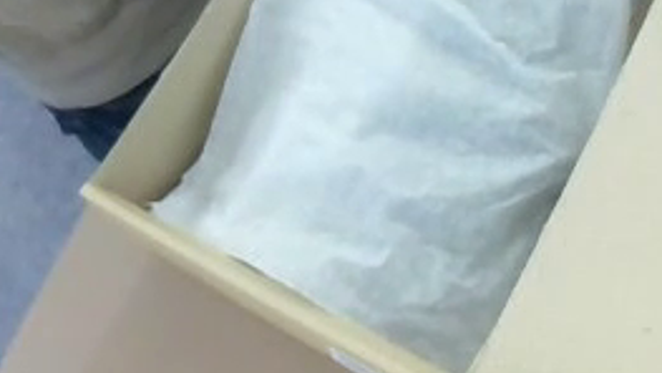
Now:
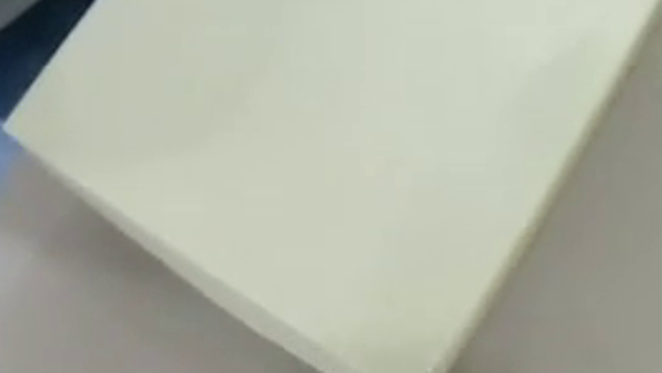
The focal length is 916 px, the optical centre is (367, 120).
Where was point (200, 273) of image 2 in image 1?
[256, 306]
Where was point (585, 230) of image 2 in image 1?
hidden
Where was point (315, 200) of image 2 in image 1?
[354, 234]
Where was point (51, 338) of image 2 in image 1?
out of view
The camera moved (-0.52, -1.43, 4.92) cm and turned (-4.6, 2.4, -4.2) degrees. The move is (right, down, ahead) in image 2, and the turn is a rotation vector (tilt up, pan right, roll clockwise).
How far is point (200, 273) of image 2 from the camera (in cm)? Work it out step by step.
Match in image 1: (256, 306)
Lens distortion: small
Corrected for the turn = (256, 306) rotated by (4.6, -2.4, 4.2) degrees = (208, 222)
Shift in y = 222 - 273 = -51 px
Pixels from centre = 222 - 120 = 102 px
Depth = (focal length * move down - pixels from centre * move ahead) / shift = (916 * (-1.43) - 102 * 4.92) / (-51) = (-1309.88 - 501.84) / (-51) = -1811.72 / (-51) = 35.5 cm
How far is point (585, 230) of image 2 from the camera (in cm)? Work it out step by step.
Match in image 1: hidden, so can't triangulate
Depth: about 47.8 cm
